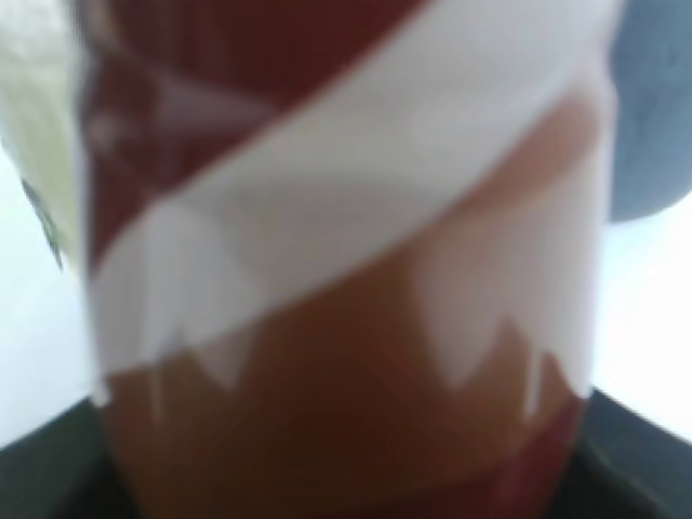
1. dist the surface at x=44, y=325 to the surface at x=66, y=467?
Around 89 millimeters
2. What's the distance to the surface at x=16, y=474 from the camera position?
Around 64 millimeters
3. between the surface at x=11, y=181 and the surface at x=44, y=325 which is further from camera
The surface at x=11, y=181
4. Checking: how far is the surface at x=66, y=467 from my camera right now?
Around 65 millimeters
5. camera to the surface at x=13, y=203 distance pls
Around 175 millimeters
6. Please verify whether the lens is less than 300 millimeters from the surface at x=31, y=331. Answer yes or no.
Yes
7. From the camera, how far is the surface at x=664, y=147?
Around 151 millimeters
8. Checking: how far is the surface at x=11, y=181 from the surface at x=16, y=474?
Around 148 millimeters
